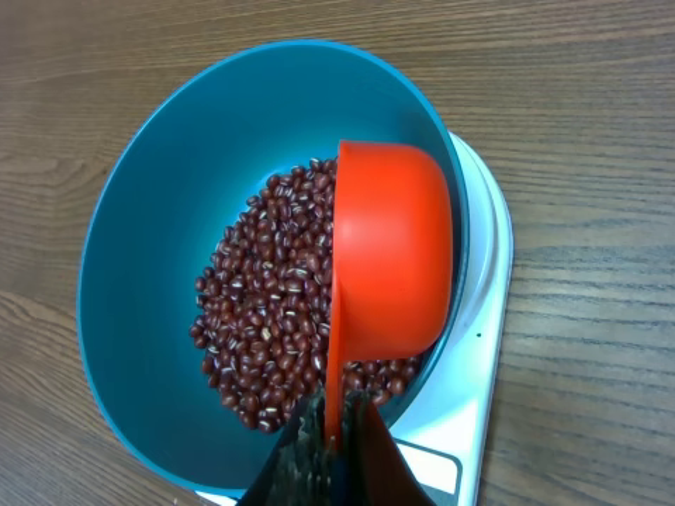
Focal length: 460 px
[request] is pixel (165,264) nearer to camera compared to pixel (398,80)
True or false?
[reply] False
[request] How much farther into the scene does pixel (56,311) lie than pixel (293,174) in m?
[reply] 0.126 m
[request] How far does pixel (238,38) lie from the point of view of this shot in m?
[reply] 0.353 m
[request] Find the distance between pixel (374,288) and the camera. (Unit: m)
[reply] 0.106 m
